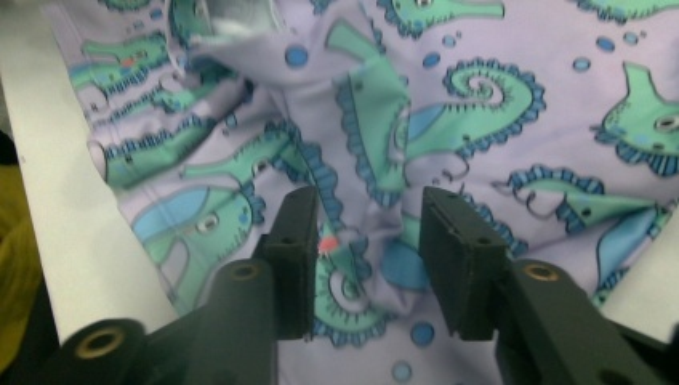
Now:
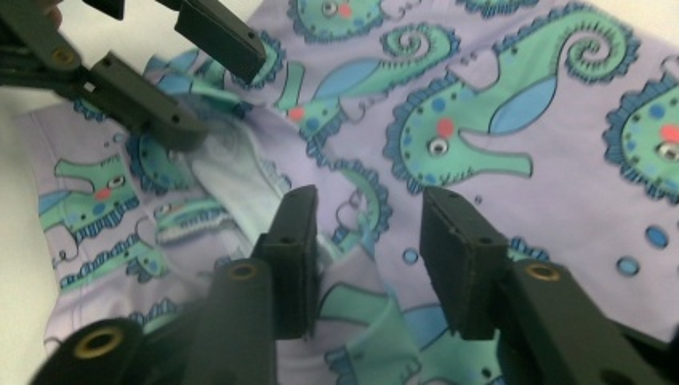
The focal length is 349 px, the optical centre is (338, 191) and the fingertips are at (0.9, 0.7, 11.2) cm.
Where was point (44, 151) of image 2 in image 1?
[70, 34]
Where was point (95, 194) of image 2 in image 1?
[120, 64]
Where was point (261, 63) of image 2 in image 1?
out of view
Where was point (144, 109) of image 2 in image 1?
out of view
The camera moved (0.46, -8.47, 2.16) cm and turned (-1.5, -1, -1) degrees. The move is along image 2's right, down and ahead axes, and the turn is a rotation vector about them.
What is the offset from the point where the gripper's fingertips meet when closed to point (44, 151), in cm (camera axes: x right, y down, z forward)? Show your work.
In image 1: (70, 34)
Lens distortion: small
With the camera's turn undone = (70, 34) rotated by (1.5, 1, 1) degrees = (79, 20)
Disparity in y = 20 - 151 = -131 px
Pixels from centre = 20 - 191 = -171 px
Depth = (focal length · move down - pixels from centre · move ahead) / disparity = (349 · (-8.47) - (-171) · 2.16) / (-131) = (-2956.03 - (-369.36)) / (-131) = -2586.67 / (-131) = 19.7 cm
Right of the camera ≈ -16.8 cm
Down from the camera ≈ -2.3 cm
From the fingertips = (right, down, depth) - fingertips = (-16.8, -2.3, 19.7) - (0.9, 0.7, 11.2) = (-17.7, -3.0, 8.5) cm
Is that point where the fingertips would close? no
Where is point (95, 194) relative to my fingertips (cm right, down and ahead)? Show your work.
In image 1: (120, 64)
Lens distortion: small
With the camera's turn undone = (120, 64) rotated by (1.5, 1, 1) degrees = (129, 51)
Disparity in y = 51 - 194 = -143 px
Pixels from centre = 51 - 191 = -140 px
Depth = (focal length · move down - pixels from centre · move ahead) / disparity = (349 · (-8.47) - (-140) · 2.16) / (-143) = (-2956.03 - (-302.4)) / (-143) = -2653.63 / (-143) = 18.6 cm
Right of the camera ≈ -13.1 cm
Down from the camera ≈ 0.2 cm
From the fingertips = (right, down, depth) - fingertips = (-13.1, 0.2, 18.6) - (0.9, 0.7, 11.2) = (-14.0, -0.5, 7.4) cm
Is that point where the fingertips would close? no
